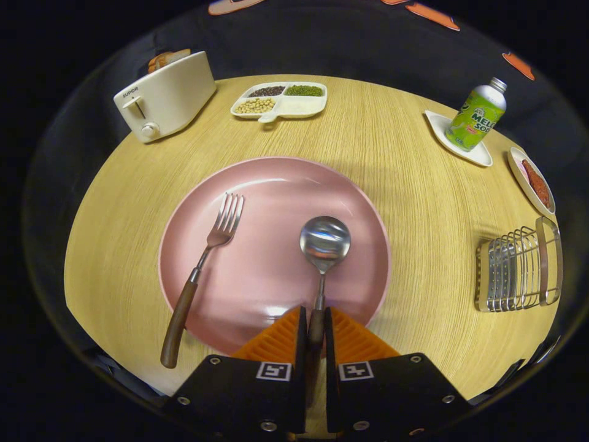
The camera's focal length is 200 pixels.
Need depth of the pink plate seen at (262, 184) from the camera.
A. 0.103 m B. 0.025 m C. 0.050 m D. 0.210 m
D.
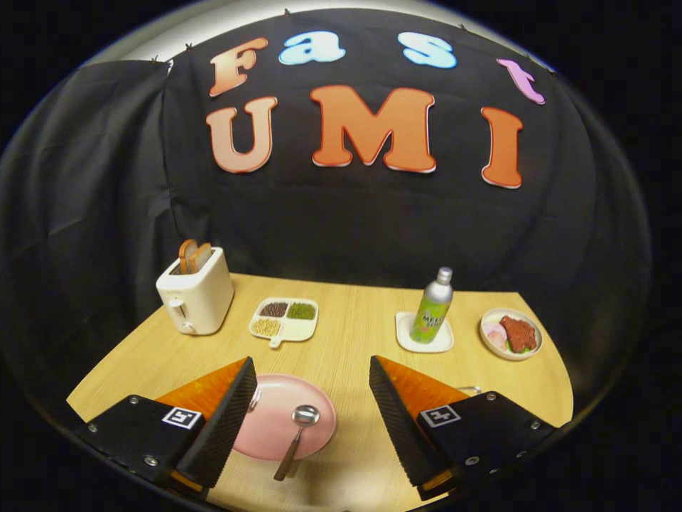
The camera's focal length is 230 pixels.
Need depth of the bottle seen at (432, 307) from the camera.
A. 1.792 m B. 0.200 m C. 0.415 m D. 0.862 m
C.
